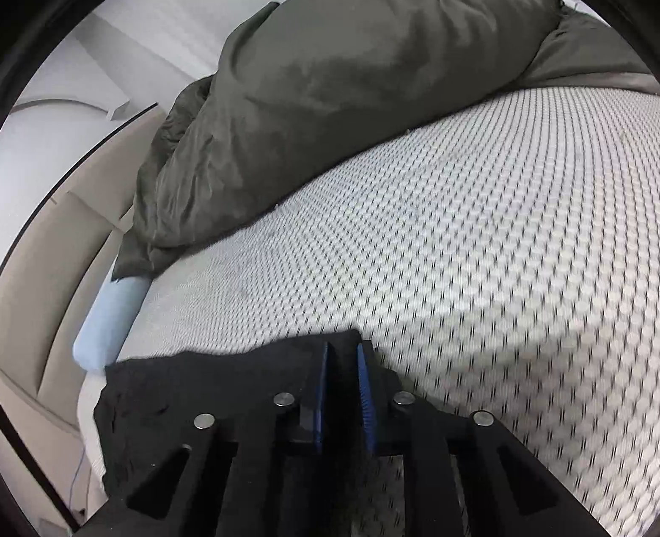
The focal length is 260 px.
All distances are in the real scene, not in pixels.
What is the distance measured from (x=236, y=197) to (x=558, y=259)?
395 millimetres

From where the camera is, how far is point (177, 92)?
1285mm

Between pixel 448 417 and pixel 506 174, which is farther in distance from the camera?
pixel 506 174

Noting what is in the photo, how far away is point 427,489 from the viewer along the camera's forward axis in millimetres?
40

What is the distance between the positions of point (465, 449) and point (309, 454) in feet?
0.156

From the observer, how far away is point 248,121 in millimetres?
294

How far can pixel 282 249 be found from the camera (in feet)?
0.925

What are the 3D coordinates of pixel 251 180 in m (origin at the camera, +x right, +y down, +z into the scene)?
(-0.112, -0.126, 0.349)

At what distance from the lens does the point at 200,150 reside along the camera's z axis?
40.1cm

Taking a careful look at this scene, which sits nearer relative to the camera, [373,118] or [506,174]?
[506,174]

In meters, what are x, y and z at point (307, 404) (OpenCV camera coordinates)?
(-0.008, 0.045, 0.078)

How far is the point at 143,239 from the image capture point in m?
0.554

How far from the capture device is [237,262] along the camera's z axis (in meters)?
0.342

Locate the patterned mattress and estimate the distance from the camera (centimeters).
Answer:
(477, 230), 14.0 centimeters

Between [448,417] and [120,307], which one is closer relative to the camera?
[448,417]

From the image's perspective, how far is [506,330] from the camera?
0.316 ft

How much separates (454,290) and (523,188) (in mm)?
94

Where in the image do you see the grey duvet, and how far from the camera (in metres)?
(350, 90), 0.240 metres

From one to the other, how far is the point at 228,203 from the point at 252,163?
0.090m
